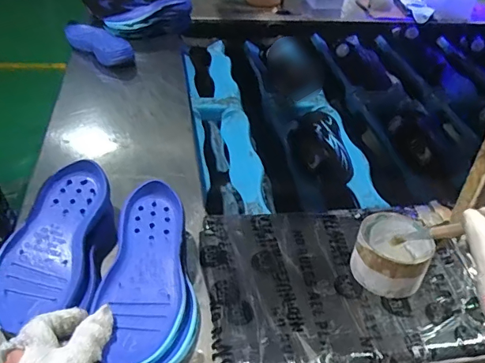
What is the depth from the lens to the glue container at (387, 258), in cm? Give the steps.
Edges: (405, 215), (378, 296)
True size parallel to the image plane: about 9.9 cm
Apparent size = sqrt((405 - 378)^2 + (296 - 215)^2) = 85 px
Focal length: about 460 px
Depth = focal length * true size / apparent size = 460 * 9.9 / 85 = 53.6 cm
